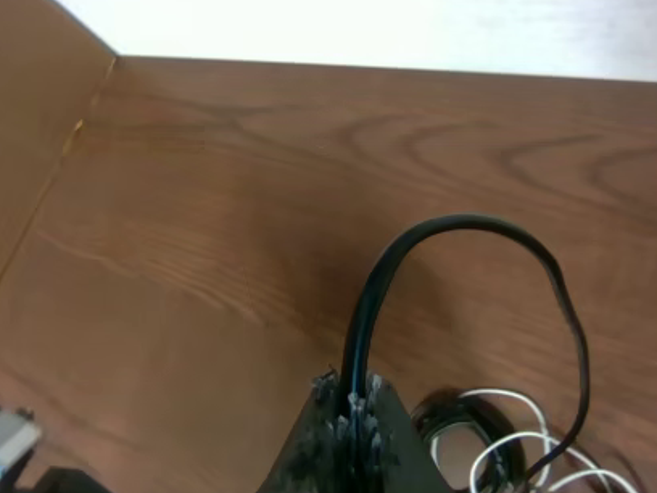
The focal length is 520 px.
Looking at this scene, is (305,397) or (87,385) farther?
(87,385)

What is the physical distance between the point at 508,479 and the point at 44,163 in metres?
0.835

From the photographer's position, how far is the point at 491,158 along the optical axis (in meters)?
0.552

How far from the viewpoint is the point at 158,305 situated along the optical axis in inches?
26.97

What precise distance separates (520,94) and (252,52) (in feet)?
1.272

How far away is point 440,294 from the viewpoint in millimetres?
525

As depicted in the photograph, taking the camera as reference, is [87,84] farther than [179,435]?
Yes

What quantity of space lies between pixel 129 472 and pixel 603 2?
69.0 centimetres

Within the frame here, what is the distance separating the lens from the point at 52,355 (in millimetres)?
741

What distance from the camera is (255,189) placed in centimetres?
68.1

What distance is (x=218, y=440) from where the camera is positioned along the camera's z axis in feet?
1.901

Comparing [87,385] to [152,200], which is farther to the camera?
[152,200]

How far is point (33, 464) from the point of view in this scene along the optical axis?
687mm

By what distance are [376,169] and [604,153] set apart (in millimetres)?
241

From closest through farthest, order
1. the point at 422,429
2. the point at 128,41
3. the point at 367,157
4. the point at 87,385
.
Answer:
the point at 422,429
the point at 367,157
the point at 87,385
the point at 128,41

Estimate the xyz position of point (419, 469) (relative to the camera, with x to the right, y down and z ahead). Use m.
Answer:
(0.011, 0.028, 0.066)

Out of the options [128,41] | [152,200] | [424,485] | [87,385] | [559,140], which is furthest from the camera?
[128,41]

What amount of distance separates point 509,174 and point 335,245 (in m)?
0.204

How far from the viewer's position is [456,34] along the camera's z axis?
55.1 centimetres

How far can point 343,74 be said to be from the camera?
2.240ft

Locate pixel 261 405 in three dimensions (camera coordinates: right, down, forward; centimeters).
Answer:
(-7.2, 17.2, 57.1)

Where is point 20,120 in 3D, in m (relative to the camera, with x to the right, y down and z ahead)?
(-0.488, -0.201, 0.832)

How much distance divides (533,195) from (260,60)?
1.482ft
